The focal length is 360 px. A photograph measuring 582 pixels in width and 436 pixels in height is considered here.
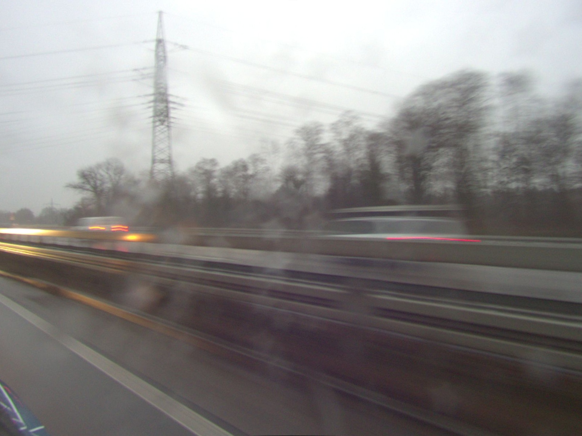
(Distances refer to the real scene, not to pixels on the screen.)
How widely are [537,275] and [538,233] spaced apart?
1.05 feet

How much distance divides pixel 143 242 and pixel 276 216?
4981 centimetres

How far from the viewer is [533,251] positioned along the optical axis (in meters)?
2.75

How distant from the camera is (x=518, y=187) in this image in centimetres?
4227

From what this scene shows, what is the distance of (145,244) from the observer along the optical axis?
263 inches

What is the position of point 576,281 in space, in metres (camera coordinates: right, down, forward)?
(2.10, 0.46, 2.65)

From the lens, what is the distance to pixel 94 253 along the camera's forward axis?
8.77 m

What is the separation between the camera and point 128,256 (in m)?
8.39

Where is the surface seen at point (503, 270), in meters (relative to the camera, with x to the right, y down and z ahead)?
(1.67, 0.40, 2.83)

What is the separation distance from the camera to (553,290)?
9.91 feet

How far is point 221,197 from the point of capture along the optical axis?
71822mm

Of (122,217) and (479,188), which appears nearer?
(122,217)

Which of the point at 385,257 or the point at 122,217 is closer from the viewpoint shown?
the point at 385,257

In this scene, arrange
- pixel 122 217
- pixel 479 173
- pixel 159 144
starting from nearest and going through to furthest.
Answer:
pixel 159 144 < pixel 122 217 < pixel 479 173

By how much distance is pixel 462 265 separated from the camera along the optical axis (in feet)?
10.1

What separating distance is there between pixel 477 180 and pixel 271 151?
2972cm

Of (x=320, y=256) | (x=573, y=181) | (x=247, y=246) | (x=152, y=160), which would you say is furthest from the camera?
(x=573, y=181)

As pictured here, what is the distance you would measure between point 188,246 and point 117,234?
73.5 ft

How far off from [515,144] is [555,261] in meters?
47.4

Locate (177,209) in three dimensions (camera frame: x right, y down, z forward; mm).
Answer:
(-20543, -1467, 65829)

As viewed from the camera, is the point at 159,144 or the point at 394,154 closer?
the point at 159,144

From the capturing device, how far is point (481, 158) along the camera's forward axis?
36.4 metres

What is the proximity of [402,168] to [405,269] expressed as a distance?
3573 centimetres
